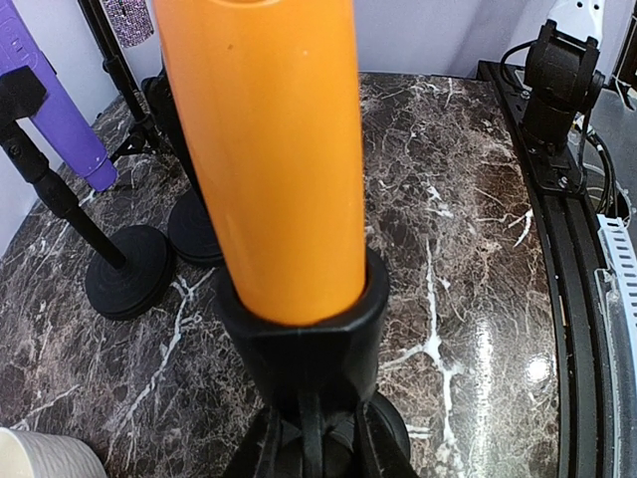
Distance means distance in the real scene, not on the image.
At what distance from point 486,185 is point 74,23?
754 mm

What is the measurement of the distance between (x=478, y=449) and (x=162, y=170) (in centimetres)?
45.3

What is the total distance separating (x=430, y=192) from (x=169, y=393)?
0.31 m

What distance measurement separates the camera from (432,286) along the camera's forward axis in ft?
0.90

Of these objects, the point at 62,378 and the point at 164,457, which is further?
the point at 62,378

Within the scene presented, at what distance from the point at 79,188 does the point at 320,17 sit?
1.713 ft

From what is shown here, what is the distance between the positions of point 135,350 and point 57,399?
0.366 ft

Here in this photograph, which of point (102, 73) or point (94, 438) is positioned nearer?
point (94, 438)

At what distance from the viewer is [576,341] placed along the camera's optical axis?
0.22 m

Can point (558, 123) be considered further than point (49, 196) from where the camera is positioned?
Yes

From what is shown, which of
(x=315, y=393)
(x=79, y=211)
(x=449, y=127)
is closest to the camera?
(x=315, y=393)

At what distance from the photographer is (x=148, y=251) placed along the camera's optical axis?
12.56 inches

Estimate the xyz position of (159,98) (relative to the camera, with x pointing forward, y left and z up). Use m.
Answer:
(0.221, 0.111, 0.105)

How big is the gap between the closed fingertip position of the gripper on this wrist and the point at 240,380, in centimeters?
17.8

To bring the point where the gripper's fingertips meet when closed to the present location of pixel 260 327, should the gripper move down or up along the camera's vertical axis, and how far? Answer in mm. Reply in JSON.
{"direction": "up", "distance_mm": 36}

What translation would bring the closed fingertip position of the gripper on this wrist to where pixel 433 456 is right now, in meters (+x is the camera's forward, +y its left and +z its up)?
(0.106, -0.085, -0.099)

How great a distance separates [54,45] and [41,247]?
1.265ft

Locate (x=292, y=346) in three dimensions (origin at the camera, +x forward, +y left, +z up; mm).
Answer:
(67, 4, -21)

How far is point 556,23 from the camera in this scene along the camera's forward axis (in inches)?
9.12

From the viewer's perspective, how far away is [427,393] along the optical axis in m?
0.23

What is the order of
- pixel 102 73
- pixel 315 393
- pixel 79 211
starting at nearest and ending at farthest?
1. pixel 315 393
2. pixel 79 211
3. pixel 102 73

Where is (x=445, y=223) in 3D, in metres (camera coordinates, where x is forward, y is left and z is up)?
(0.309, -0.129, 0.016)

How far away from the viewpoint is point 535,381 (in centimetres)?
21.3

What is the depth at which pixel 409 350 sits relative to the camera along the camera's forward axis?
24.8 cm

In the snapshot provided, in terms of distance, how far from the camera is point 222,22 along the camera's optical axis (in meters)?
0.04

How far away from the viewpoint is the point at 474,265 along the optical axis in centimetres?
28.0

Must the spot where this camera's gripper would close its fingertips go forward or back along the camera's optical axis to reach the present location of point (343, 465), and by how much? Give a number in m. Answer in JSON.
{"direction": "back", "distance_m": 0.030}
